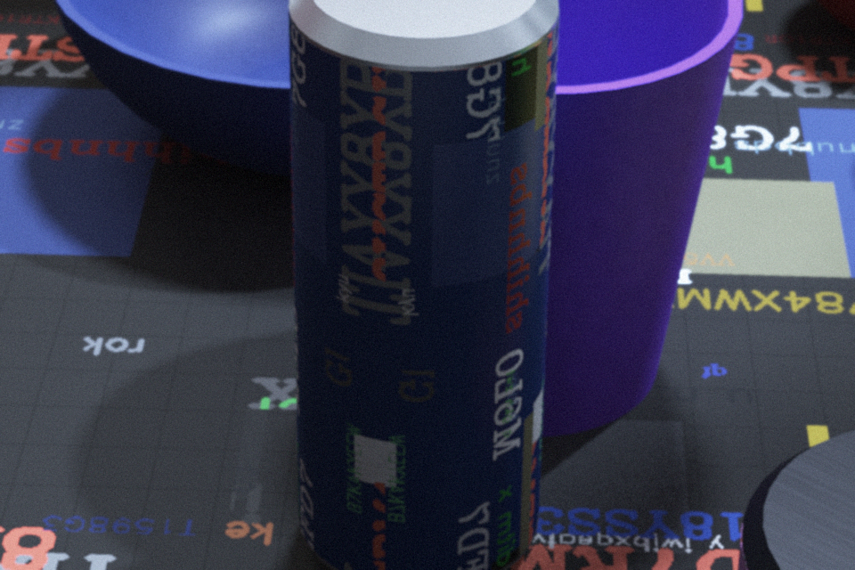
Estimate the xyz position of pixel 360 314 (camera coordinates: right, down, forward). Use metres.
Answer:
(-0.013, 0.006, 0.525)

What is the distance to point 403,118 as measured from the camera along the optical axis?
49.8 centimetres

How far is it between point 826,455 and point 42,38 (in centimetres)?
32.7

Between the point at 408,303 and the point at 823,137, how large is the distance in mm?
251

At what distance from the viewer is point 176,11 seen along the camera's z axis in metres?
0.765

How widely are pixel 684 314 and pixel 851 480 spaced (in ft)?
0.407

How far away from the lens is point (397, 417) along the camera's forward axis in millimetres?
535

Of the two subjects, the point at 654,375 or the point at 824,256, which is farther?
the point at 824,256

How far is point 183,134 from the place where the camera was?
0.687 meters

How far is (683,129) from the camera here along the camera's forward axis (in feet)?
1.880

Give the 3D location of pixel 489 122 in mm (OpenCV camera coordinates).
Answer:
(12, -31, 502)

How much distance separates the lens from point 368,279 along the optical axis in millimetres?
520

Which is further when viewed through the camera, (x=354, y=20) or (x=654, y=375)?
(x=654, y=375)

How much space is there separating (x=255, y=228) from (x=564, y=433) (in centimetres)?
12.1

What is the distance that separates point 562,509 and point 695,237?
0.413 ft

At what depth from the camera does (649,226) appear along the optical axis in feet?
1.919

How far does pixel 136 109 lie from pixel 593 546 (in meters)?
0.191

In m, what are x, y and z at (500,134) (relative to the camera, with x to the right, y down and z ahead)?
(0.014, -0.029, 0.505)

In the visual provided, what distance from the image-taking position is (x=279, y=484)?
0.598 metres

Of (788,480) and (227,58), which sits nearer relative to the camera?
(788,480)

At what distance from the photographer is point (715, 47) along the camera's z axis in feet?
1.868

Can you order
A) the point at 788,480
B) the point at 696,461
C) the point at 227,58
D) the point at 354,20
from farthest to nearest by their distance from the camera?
the point at 227,58, the point at 696,461, the point at 788,480, the point at 354,20

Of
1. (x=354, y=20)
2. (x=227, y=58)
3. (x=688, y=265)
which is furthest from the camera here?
(x=227, y=58)
